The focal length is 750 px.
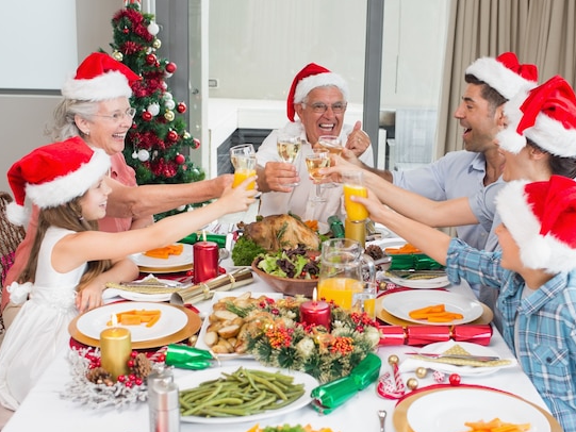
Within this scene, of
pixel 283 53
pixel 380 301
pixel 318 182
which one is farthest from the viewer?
pixel 283 53

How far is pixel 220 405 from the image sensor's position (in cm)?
141

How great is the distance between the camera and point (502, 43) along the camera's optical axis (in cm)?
463

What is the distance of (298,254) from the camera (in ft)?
7.18

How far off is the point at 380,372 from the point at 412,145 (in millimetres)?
3581

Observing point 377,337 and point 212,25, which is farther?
point 212,25

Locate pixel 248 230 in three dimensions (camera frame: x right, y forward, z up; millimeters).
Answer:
(-126, 2419, -46)

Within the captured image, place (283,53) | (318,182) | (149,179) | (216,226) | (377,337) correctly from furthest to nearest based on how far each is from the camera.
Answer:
(283,53)
(149,179)
(216,226)
(318,182)
(377,337)

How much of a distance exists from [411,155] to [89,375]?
12.6ft

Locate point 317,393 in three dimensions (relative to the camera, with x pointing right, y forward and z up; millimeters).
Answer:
(57, 1438, -338)

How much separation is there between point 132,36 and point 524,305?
3052 millimetres

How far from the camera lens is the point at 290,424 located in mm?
1411

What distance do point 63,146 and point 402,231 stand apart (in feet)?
3.45

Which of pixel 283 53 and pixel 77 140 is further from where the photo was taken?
pixel 283 53

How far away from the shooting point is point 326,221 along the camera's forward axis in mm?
3312

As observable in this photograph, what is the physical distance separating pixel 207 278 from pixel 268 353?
0.69 meters

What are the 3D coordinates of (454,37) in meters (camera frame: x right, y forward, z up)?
(1.04, 4.68, 1.11)

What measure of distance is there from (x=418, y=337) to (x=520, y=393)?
0.97 ft

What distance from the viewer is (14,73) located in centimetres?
488

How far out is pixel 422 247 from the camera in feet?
7.50

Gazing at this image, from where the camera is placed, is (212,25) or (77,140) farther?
(212,25)

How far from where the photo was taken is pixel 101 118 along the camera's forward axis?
290cm

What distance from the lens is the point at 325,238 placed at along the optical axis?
96.1 inches
